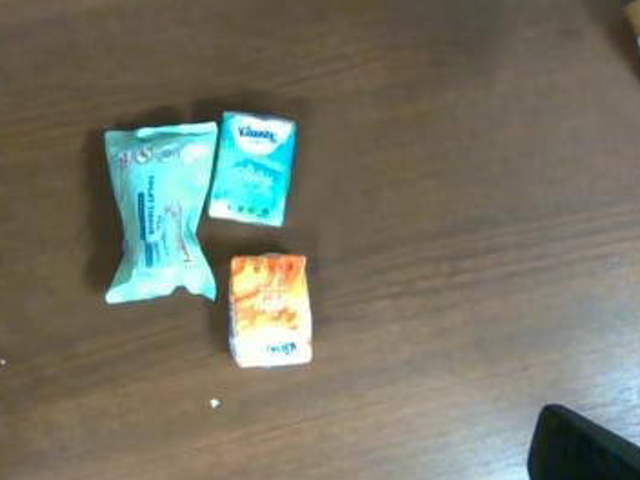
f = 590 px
To bring the pale green packet at (159,157) toward the orange packet at (268,277), should the gripper drag it leftward in the image?
A: yes
B: no
Answer:
B
Turn this picture through a half turn: is the pale green packet at (159,157) then on the left or right of it?
A: right
B: left
Answer:
A
